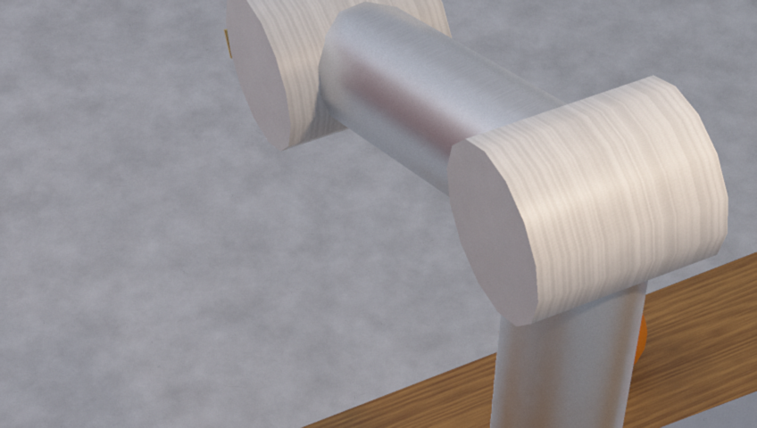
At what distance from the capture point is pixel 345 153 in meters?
2.93

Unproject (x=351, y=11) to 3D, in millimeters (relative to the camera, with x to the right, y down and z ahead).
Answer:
(-17, -128, 1300)

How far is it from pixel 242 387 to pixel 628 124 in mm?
1594

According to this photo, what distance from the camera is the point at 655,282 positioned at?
2758mm

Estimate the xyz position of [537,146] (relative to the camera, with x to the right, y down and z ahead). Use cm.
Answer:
(8.4, -3.6, 108.7)

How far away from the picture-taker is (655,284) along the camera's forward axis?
108.46 inches

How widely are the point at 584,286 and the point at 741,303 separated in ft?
2.66

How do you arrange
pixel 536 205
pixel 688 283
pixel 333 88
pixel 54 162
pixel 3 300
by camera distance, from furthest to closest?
pixel 54 162 > pixel 3 300 > pixel 688 283 > pixel 333 88 > pixel 536 205

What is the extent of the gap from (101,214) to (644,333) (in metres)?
1.23

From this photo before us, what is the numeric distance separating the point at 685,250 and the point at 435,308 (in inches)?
63.89

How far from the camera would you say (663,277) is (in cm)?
276.3

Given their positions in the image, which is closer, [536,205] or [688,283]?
[536,205]

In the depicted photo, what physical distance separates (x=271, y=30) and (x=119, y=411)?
1.40m

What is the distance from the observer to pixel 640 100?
43.74 inches

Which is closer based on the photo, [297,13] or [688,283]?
[297,13]

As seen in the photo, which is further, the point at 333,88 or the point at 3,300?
the point at 3,300

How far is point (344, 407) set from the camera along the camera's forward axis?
2617mm

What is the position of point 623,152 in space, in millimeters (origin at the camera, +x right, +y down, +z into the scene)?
(129, -32, 1088)

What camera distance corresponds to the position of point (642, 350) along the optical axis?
1789mm

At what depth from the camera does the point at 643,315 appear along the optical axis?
1.79m

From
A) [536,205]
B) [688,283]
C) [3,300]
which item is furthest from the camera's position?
[3,300]

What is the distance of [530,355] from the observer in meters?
1.19

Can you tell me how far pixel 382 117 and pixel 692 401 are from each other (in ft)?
2.17
